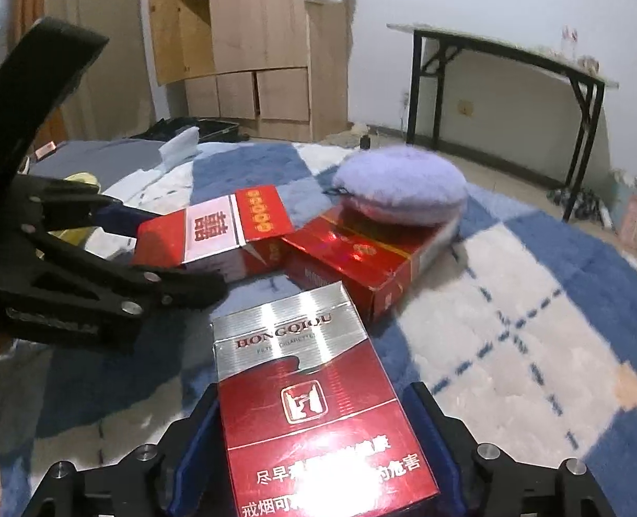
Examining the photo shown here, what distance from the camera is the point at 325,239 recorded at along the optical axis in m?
0.15

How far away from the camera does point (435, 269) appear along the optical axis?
6.48 inches

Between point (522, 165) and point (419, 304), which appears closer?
point (419, 304)

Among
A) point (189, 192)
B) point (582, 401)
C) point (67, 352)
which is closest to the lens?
point (582, 401)

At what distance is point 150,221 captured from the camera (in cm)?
18.0

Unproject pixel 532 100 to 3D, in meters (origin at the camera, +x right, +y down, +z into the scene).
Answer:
(1.091, -0.876, 1.263)

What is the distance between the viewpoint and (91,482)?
0.175 ft

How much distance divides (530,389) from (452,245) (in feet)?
0.31

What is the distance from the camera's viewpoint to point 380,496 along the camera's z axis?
67 mm

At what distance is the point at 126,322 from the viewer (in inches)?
3.91

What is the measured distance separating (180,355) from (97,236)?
0.17 meters

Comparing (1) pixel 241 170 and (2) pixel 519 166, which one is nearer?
(1) pixel 241 170

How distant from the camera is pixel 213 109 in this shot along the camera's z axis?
1.91 m

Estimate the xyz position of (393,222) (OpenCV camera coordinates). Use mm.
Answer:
(35, -18, 149)

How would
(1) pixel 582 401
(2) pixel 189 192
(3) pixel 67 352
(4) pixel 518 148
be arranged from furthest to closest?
1. (4) pixel 518 148
2. (2) pixel 189 192
3. (3) pixel 67 352
4. (1) pixel 582 401

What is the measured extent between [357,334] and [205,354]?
0.07m

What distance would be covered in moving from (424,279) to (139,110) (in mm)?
2340

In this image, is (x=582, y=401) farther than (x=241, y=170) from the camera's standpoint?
No

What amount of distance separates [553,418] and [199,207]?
0.21 m

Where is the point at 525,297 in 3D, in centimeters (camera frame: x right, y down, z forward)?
(10.9, 1.7, 14.4)

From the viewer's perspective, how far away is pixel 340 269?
5.37 inches

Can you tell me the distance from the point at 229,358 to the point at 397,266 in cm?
7.9

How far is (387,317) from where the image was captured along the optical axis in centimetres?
14.3
